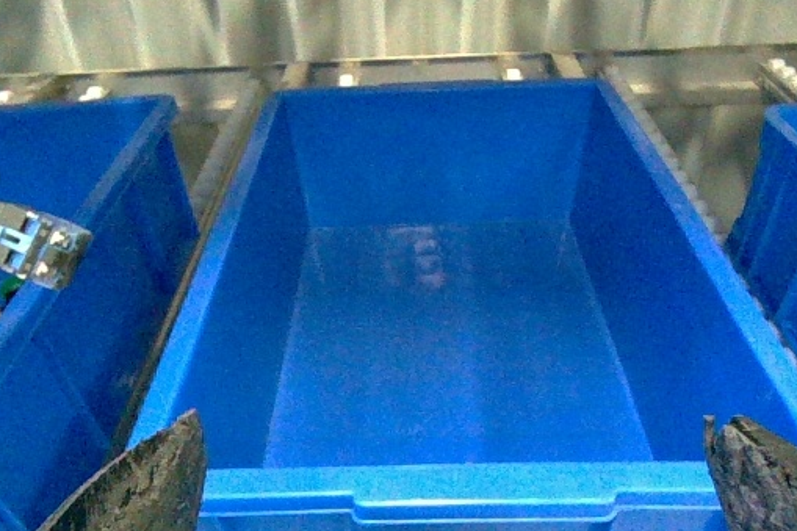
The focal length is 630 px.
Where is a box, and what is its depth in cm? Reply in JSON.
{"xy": [487, 508], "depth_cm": 29.6}
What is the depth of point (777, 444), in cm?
8.7
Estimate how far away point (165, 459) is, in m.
0.088
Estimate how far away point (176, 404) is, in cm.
34.0
